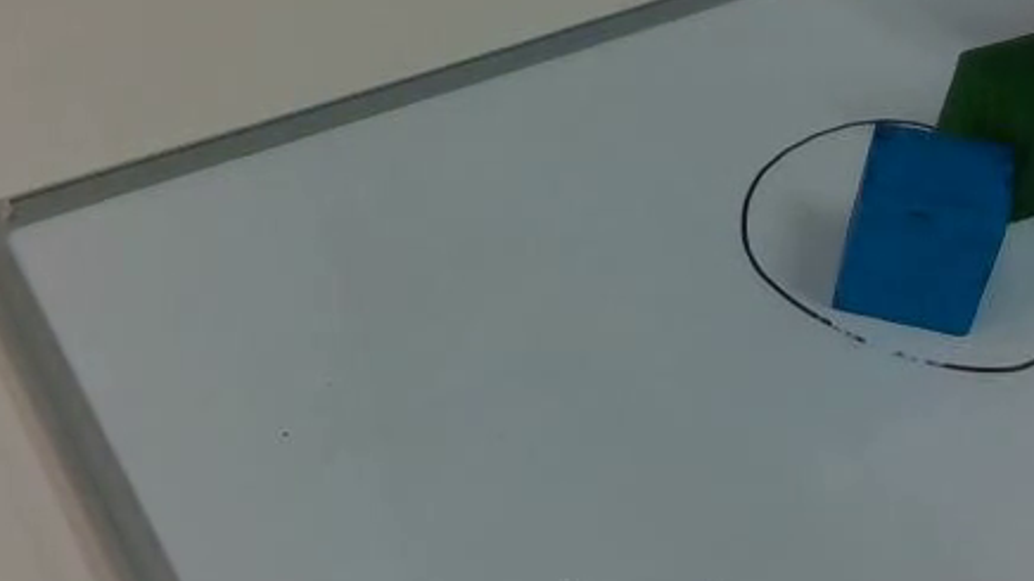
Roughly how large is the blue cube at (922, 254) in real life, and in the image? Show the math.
Real size ≈ 6.6 cm
Edges: (907, 322), (948, 137)
Size in the image = √((948 − 907)² + (322 − 137)²) = 189 px
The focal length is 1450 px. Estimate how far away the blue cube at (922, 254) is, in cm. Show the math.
Distance from the camera = focal length × real size ÷ size in the image = 1450 × 6.6 ÷ 189 = 50.6 cm
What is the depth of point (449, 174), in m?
0.58
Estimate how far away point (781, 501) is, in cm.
48.0
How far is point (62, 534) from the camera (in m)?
0.46
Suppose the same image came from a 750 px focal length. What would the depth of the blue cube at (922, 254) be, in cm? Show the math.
Distance from the camera = focal length × real size ÷ size in the image = 750 × 6.6 ÷ 189 = 26.2 cm
